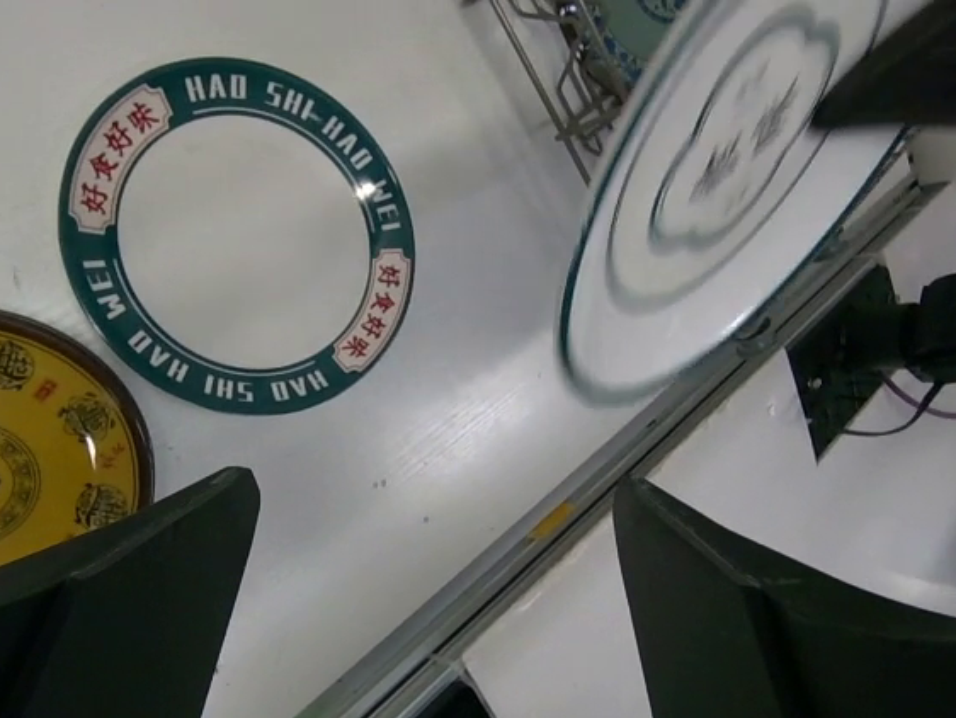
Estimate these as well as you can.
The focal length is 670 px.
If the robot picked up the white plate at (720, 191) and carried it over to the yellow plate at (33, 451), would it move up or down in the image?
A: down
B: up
A
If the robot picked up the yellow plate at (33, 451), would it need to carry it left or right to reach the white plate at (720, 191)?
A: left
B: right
B
